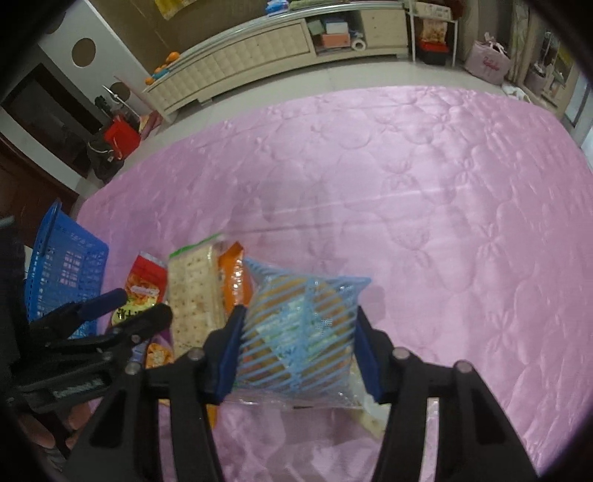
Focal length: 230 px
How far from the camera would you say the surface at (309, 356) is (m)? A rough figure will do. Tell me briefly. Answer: Roughly 0.09 m from the viewpoint.
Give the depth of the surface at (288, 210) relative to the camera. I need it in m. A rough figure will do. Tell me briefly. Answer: The camera is 0.20 m from the surface at (288, 210).
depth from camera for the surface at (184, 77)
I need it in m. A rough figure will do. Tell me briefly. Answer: Somewhere near 0.96 m.
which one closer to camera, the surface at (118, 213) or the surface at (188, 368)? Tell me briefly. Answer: The nearer one is the surface at (188, 368).
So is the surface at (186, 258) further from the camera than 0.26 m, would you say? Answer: No.
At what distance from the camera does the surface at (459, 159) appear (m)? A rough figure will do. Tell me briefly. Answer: Around 0.16 m.
